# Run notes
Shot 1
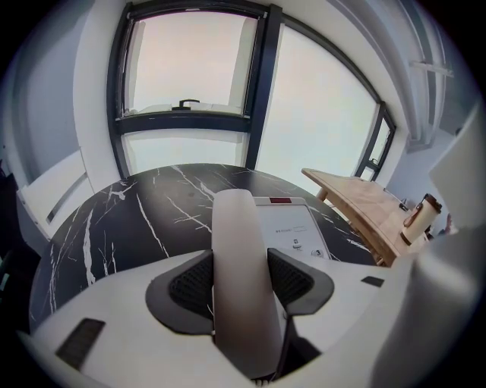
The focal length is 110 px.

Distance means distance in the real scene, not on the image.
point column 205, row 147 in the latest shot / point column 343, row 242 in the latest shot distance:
82.2 cm.
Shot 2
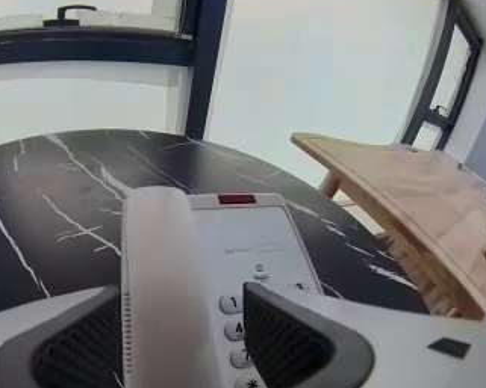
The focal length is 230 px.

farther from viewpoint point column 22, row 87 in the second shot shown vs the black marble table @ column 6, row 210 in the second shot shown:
Point column 22, row 87 in the second shot shown.
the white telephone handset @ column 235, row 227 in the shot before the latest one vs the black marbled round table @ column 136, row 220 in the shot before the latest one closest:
The white telephone handset.
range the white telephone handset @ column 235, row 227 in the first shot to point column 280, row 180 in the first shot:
36.1 cm.
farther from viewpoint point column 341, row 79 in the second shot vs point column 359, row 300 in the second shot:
Point column 341, row 79 in the second shot.
